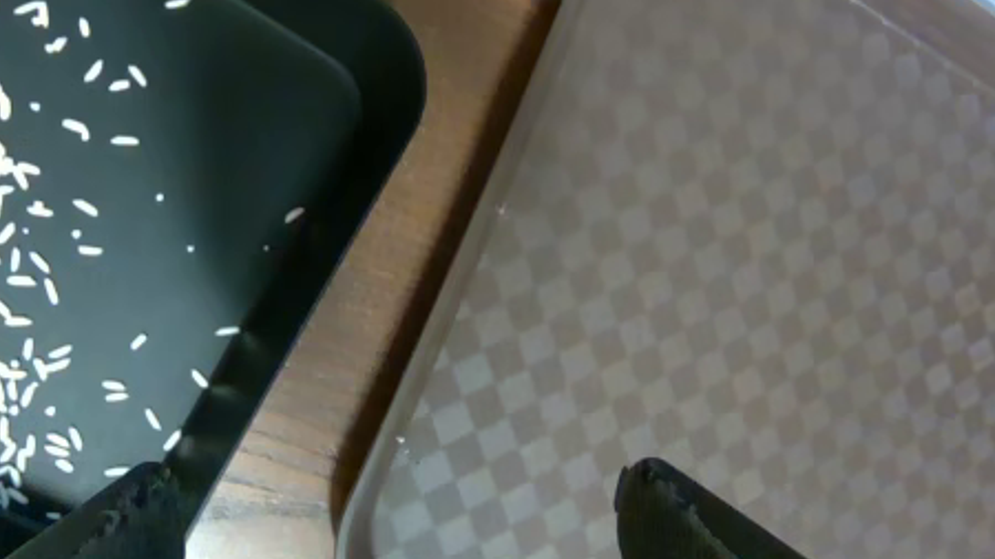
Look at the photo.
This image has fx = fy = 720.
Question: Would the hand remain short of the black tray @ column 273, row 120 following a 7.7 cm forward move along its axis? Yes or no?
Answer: Yes.

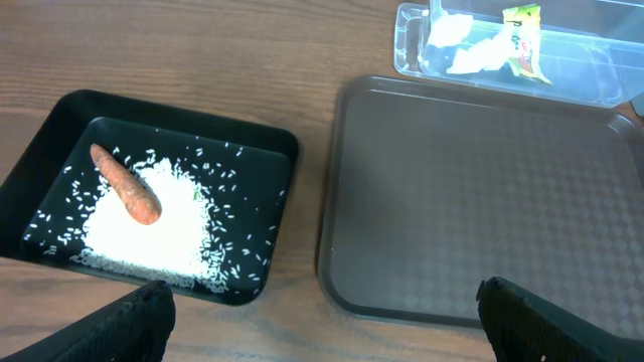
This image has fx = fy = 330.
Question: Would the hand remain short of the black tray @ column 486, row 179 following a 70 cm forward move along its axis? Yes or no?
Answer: No.

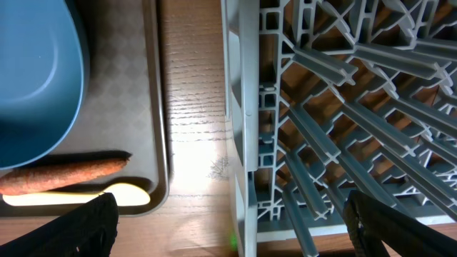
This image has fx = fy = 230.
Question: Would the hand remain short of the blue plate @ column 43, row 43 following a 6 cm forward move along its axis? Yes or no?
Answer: Yes.

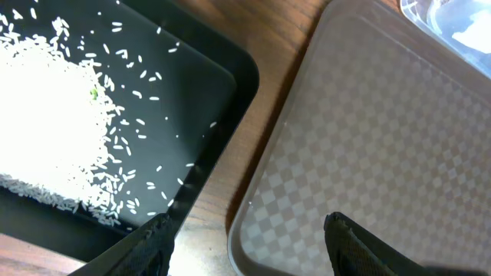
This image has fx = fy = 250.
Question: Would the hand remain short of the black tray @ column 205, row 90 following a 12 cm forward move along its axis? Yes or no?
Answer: Yes.

